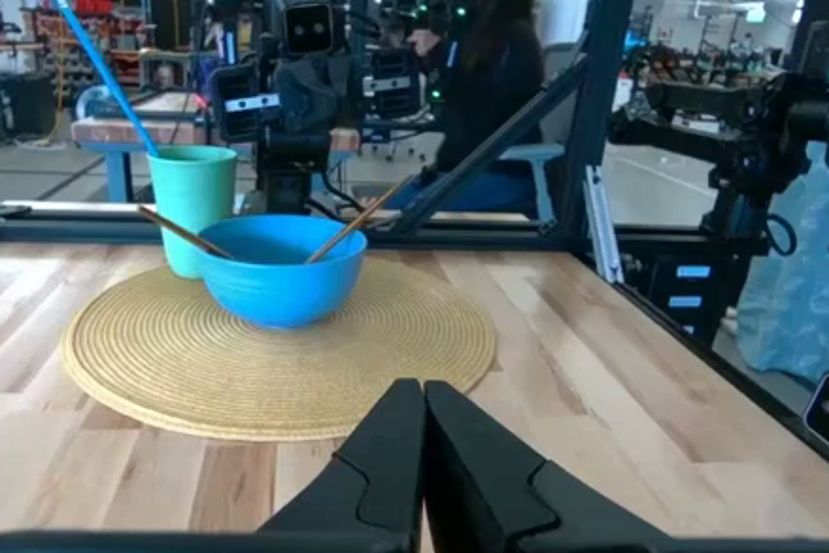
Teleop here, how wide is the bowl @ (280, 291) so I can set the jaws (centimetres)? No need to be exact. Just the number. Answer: 14
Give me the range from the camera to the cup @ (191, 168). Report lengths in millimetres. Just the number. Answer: 619
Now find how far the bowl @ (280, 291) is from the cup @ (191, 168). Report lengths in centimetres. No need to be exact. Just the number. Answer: 19
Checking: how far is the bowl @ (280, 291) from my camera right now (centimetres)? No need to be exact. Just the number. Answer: 53
